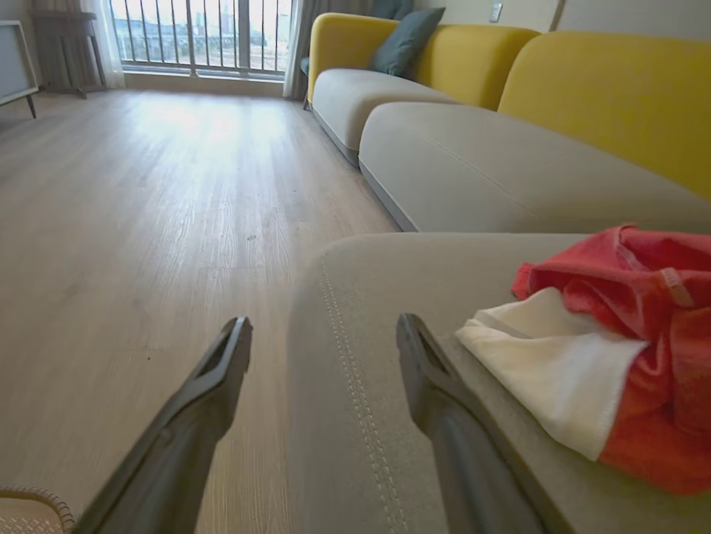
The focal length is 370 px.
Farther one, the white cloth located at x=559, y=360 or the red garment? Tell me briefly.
It would be the white cloth.
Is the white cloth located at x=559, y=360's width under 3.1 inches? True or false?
false
